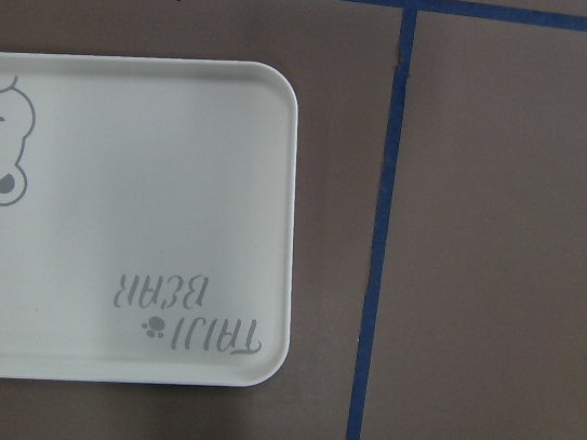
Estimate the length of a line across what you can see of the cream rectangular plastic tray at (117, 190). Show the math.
Real size: about 22.6 cm
Opposite edges: (108, 379), (120, 57)
Size in pixels = sqrt((120 - 108)^2 + (379 - 57)^2) = 322 px
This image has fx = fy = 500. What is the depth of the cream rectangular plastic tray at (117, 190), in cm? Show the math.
Depth = focal length * real size / size in pixels = 500 * 22.6 / 322 = 35.1 cm
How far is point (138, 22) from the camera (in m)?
0.348
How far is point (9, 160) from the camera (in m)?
0.350
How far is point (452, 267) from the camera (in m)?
0.358
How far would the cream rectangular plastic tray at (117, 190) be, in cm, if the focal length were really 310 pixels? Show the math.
Depth = focal length * real size / size in pixels = 310 * 22.6 / 322 = 21.8 cm
